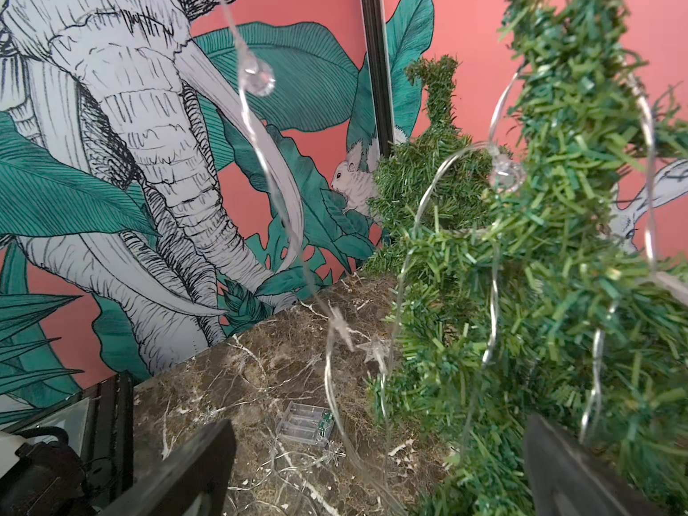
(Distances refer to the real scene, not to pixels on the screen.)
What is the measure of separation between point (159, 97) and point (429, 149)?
0.47m

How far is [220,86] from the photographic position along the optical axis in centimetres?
58.8

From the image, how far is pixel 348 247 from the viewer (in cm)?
85.8

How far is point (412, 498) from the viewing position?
1.131ft

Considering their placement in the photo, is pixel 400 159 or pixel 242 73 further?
pixel 242 73

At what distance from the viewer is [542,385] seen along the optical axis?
171mm

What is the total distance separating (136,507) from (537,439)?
0.10 metres

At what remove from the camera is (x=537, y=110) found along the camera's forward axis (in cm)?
12.1

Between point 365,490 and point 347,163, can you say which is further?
point 347,163

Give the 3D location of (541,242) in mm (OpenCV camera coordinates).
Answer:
(85, -6, 121)

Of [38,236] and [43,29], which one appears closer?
[43,29]

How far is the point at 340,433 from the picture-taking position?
0.43m

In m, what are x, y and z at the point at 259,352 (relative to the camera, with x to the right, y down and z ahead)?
(-0.166, 0.177, 0.619)

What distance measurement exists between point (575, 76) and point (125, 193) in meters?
0.66

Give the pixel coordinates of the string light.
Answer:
(507,176)

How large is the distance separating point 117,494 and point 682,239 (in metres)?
0.85

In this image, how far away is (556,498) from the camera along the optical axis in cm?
7.2

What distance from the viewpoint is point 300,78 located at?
2.156ft
